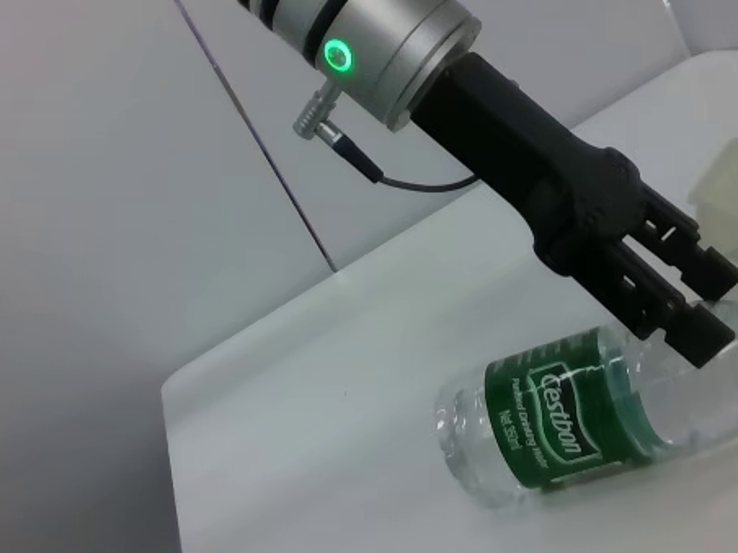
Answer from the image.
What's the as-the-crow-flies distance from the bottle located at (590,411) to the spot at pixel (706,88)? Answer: approximately 535 millimeters
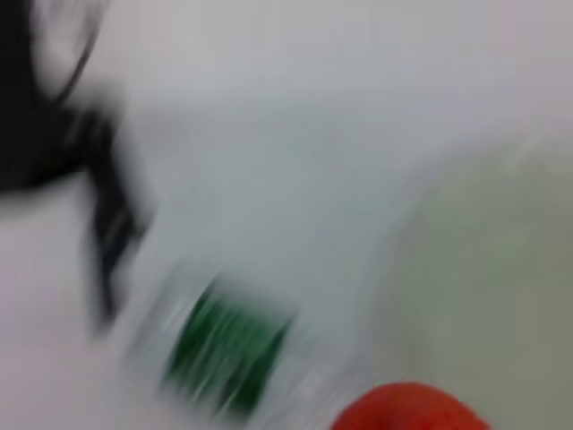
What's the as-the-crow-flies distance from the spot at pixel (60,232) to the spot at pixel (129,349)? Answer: approximately 106 millimeters
